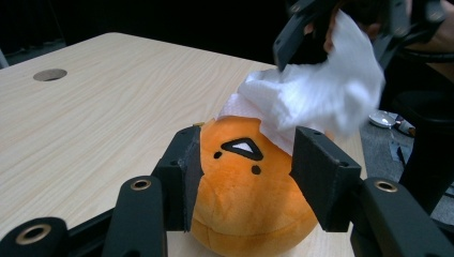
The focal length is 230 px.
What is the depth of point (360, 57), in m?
0.15
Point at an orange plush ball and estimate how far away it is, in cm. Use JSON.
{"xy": [254, 218], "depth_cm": 14.3}
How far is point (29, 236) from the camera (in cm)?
5.1
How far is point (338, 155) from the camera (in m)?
0.08
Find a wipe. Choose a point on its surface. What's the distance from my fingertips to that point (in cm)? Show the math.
Where the fingertips would meet: pixel (246, 144), depth ≈ 11.4 cm
Wipe: pixel (320, 96), depth ≈ 15.5 cm
Forward = object depth - fingertip depth = 15.5 - 11.4 = 4.1 cm
Right of the fingertips ≈ 5.3 cm
Down from the fingertips ≈ -2.9 cm
Straight-line distance = sqrt(forward^2 + right^2 + down^2) = sqrt(4.1^2 + 5.3^2 + (-2.9)^2) = 7.3 cm
